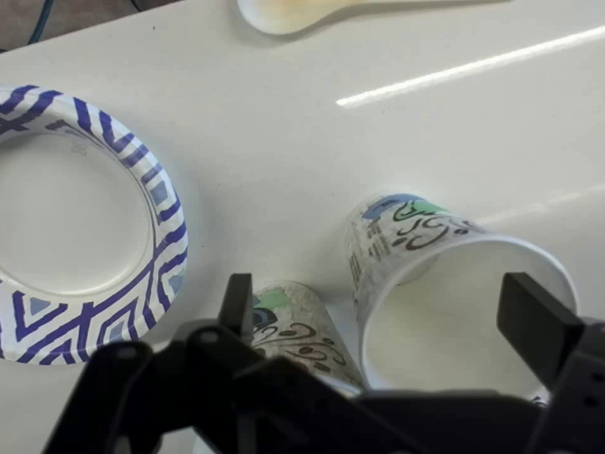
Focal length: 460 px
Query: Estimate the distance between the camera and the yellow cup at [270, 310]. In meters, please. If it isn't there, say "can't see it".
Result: can't see it
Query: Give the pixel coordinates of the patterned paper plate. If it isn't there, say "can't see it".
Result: [69, 214]
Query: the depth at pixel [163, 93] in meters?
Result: 0.249
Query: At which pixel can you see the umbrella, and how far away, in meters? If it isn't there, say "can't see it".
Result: can't see it
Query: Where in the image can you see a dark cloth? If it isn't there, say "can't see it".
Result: can't see it
